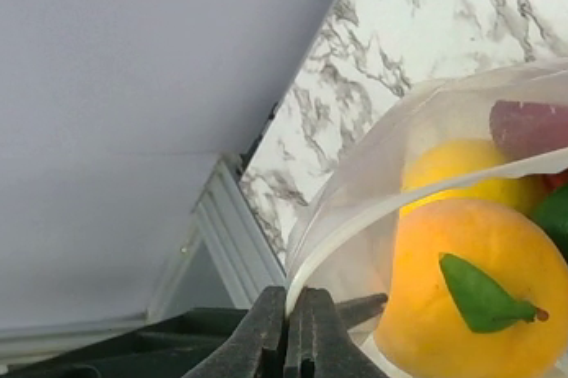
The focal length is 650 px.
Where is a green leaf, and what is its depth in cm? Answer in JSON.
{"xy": [486, 306], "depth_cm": 21.9}
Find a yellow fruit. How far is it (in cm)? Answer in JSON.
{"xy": [424, 334], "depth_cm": 22.5}
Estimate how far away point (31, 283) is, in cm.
74.1
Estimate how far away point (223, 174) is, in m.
0.729
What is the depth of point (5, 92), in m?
0.550
